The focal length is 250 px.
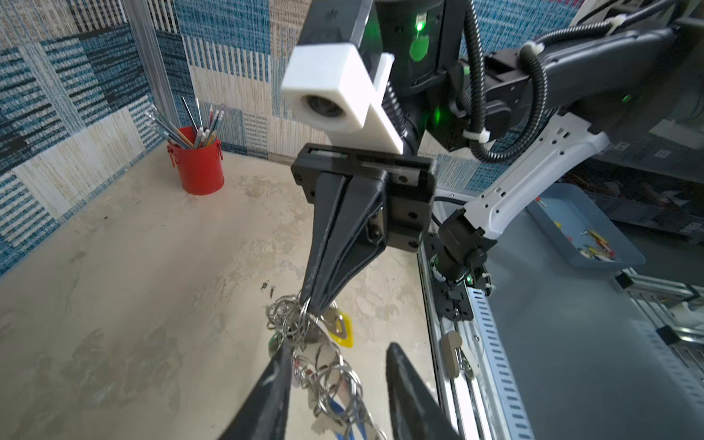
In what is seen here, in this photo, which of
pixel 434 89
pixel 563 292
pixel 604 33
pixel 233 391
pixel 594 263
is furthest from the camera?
pixel 594 263

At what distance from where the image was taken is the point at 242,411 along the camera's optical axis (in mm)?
63

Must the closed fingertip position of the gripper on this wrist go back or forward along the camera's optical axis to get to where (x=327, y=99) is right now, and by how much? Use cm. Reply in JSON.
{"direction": "forward", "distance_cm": 1.8}

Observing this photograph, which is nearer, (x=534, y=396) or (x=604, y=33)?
(x=604, y=33)

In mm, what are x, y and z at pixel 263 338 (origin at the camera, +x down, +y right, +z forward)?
(188, -118, 393)

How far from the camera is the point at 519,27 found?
50.4cm

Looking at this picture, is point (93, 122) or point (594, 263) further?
point (594, 263)

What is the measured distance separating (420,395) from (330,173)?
128 mm

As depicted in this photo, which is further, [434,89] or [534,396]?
[534,396]

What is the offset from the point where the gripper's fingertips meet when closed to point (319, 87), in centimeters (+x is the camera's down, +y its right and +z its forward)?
(-9.9, -0.7, 0.7)

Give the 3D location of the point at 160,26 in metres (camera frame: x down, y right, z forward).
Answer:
(-0.409, -0.418, 0.579)

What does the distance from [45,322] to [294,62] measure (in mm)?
522

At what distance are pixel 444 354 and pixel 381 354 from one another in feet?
0.36

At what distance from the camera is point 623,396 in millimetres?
425

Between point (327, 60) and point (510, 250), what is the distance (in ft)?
2.31

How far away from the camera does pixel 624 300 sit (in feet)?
1.88

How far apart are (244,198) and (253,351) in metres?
0.33

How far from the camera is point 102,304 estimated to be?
15.22 inches

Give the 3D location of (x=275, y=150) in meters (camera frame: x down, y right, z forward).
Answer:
(-0.177, -0.192, 0.762)

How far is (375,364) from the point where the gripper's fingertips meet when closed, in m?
0.35

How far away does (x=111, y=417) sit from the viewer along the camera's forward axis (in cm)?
30.3

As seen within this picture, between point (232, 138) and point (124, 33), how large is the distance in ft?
1.00

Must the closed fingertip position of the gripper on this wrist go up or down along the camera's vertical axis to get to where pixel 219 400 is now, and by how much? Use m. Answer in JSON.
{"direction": "down", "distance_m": 0.186}

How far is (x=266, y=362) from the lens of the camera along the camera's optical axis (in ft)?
1.22

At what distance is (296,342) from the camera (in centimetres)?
14.0

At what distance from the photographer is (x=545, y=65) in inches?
8.76

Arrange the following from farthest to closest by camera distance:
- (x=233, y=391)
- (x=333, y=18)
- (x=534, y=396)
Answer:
(x=534, y=396) → (x=233, y=391) → (x=333, y=18)
